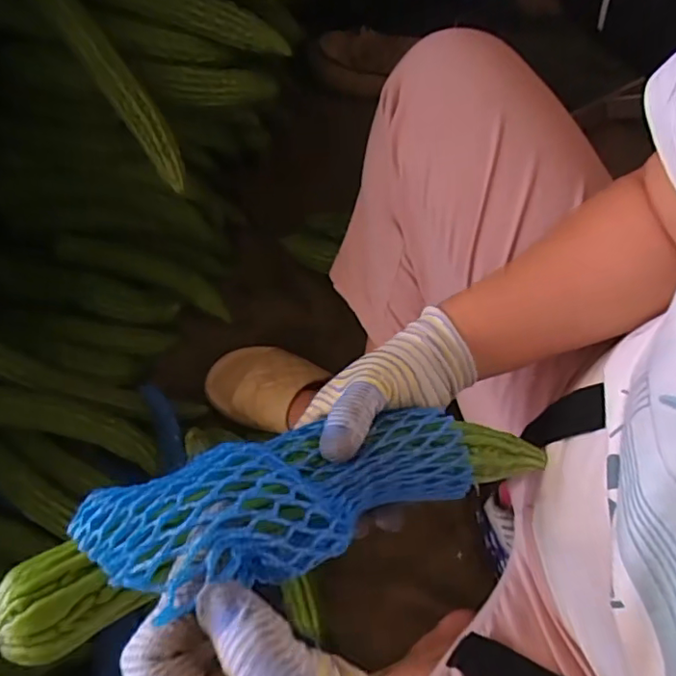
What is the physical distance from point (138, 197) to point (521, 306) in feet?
1.637

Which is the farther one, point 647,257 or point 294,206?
point 294,206

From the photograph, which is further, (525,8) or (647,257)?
(525,8)

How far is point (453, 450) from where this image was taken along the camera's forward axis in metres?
0.335

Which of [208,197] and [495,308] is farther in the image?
[208,197]

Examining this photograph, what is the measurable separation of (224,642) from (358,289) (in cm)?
39.6

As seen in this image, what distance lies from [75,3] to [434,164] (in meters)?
0.368

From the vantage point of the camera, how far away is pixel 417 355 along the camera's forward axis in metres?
0.370

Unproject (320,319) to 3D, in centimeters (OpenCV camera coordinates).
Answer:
(-2.3, -2.4, 73.9)

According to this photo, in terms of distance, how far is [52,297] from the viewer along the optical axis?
0.694m

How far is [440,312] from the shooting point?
383mm

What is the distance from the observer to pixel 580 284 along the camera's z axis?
37.6 centimetres

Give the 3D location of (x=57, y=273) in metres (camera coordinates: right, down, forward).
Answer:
(-0.347, -0.080, 0.704)

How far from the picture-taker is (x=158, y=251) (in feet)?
2.412

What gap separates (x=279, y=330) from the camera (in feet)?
2.492

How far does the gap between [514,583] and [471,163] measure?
1.052 ft

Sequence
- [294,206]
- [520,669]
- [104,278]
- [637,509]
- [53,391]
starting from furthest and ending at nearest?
[294,206], [104,278], [53,391], [520,669], [637,509]

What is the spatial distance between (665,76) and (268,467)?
0.992 ft

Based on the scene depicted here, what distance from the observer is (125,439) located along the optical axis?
2.103ft

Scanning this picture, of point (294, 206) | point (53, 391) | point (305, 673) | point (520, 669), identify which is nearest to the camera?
point (305, 673)

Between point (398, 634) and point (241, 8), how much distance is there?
0.657 m

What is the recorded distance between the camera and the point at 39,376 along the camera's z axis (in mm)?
632

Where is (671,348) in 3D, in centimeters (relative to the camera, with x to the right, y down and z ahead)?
(14.5, 0.4, 24.8)
